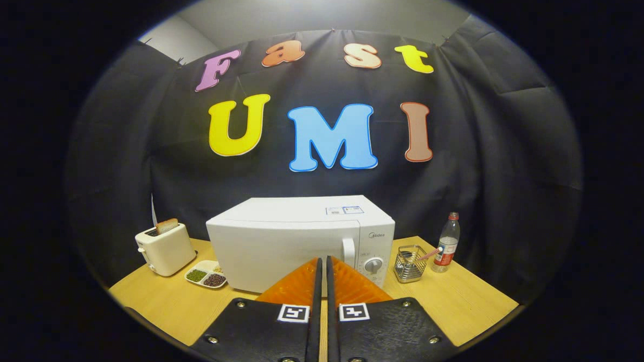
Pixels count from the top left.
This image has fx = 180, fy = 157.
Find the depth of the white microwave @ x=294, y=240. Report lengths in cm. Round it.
Approximately 32 cm.
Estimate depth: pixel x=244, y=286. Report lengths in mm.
Approximately 343 mm.
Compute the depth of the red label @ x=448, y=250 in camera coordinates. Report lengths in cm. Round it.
Approximately 37 cm.
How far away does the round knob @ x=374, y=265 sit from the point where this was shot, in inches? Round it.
Approximately 12 in.
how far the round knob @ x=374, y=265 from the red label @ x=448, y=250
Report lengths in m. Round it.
Approximately 0.25 m.
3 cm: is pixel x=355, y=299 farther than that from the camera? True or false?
True.
